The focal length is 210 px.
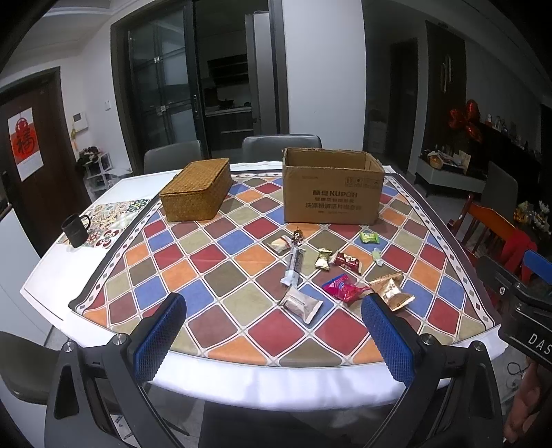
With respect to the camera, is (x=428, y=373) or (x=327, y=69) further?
(x=327, y=69)

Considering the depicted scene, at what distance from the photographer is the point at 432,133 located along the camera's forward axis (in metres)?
1.86

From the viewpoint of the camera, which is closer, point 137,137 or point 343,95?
point 343,95

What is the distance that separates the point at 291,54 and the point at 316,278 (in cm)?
153.1

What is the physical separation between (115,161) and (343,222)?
7.556 feet

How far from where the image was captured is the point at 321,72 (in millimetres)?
1168

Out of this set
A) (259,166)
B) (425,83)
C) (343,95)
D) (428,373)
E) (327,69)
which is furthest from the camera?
(425,83)

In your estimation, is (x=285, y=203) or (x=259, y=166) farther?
(x=259, y=166)

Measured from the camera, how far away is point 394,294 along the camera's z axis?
0.991 feet

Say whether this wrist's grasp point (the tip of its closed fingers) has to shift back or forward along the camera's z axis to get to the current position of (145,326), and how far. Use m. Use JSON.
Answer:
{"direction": "back", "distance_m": 0.058}

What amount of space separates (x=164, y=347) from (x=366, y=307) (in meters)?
0.10

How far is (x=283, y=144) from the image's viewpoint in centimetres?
90.0

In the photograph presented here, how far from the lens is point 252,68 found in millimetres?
1365

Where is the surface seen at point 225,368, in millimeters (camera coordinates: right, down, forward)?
(-70, 195, 259)

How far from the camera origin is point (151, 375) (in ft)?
0.20

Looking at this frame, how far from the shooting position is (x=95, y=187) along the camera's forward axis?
1666 mm

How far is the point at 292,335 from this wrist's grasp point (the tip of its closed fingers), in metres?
0.21

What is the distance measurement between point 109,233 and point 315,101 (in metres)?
1.50

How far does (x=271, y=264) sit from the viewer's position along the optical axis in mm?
423

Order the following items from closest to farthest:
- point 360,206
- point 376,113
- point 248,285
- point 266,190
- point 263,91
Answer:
point 248,285
point 360,206
point 266,190
point 263,91
point 376,113

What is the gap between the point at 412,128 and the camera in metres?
2.21

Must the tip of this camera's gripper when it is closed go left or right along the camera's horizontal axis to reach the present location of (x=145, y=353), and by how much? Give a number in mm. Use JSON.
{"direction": "left", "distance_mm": 50}

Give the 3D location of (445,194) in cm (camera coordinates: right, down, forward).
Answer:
(224.7, -52.2, 206.5)

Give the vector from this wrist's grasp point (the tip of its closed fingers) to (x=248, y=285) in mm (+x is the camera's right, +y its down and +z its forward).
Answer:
(-47, 60, 254)

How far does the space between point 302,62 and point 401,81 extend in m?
2.34

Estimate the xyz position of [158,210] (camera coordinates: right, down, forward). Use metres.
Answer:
(-0.384, -0.081, 0.633)

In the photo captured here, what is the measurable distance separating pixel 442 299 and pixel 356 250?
0.22 meters
